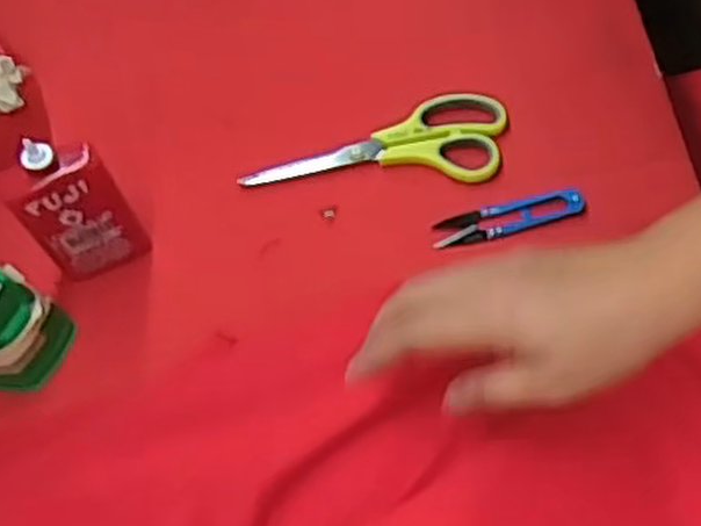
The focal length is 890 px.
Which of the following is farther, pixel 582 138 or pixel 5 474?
pixel 582 138

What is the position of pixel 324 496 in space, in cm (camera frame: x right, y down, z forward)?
(-1.3, 12.8, 49.2)

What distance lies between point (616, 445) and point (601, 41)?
0.33 m

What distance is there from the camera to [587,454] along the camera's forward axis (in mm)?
480

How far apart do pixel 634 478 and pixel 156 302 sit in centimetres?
31.9

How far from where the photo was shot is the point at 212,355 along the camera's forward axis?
564 millimetres

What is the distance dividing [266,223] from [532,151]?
19.0cm

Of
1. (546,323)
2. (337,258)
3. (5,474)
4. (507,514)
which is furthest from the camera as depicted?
(337,258)

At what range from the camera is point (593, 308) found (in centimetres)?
41.6

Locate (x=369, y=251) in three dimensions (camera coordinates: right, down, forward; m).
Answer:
(0.014, -0.007, 0.600)

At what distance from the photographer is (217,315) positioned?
582mm

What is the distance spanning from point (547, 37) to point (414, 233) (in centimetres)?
20.3

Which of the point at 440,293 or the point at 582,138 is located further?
the point at 582,138

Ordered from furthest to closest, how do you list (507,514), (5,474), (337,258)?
1. (337,258)
2. (5,474)
3. (507,514)

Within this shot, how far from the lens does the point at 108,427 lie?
1.766 feet

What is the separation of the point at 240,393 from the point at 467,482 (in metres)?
0.15

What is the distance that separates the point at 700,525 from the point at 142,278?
0.38 m

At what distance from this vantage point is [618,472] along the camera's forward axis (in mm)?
476

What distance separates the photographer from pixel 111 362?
0.57 m

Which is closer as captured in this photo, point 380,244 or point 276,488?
point 276,488

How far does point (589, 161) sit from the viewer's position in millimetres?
614

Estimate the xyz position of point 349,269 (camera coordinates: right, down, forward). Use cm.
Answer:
(0.1, 0.5, 59.3)

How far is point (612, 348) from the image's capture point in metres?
0.42
